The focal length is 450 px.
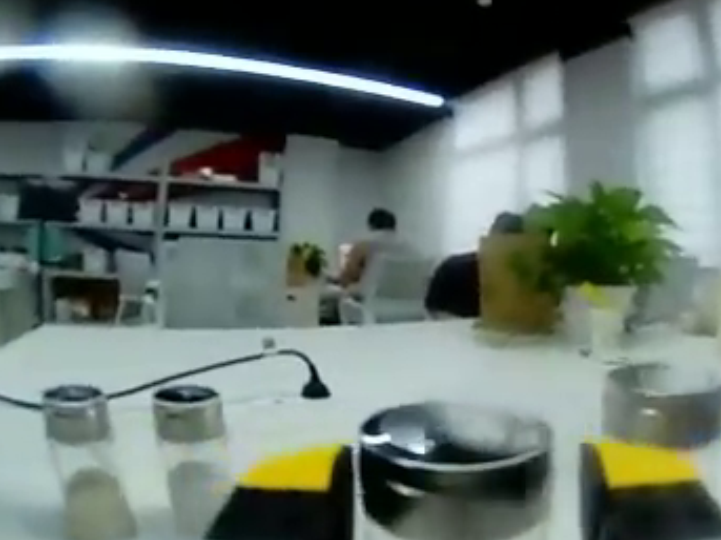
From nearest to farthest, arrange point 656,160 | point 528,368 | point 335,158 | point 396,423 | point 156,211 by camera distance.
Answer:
point 396,423 → point 528,368 → point 656,160 → point 156,211 → point 335,158

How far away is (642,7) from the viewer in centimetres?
216.4

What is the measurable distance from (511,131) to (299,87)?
8.391 ft

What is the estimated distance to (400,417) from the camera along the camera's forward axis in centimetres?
11.8

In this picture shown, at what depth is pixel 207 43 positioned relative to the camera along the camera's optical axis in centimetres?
352.4

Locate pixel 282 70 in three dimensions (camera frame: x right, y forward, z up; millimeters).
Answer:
(-750, 3506, 1691)

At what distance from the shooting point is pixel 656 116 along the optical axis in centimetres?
217.1

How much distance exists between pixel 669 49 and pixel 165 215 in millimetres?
5046

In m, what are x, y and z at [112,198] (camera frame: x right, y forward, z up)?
(-2.988, 4.546, 0.772)

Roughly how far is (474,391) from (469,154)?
3.929m

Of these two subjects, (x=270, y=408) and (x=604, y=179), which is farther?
(x=604, y=179)

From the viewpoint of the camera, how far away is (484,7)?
9.477 ft

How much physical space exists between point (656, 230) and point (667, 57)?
217.8cm

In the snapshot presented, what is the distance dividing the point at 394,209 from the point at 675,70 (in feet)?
13.335

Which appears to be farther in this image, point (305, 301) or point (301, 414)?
point (305, 301)

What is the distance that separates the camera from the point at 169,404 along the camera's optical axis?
22.9 centimetres

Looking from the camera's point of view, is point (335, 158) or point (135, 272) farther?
point (335, 158)

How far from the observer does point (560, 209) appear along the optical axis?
0.898 m

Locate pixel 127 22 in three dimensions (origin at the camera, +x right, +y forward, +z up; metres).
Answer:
(-2.143, 2.929, 1.995)

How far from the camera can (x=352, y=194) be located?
5537 millimetres

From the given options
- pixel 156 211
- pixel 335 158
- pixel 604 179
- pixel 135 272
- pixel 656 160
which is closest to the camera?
pixel 656 160

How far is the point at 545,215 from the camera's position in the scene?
36.62 inches

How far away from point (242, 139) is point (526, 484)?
5601mm
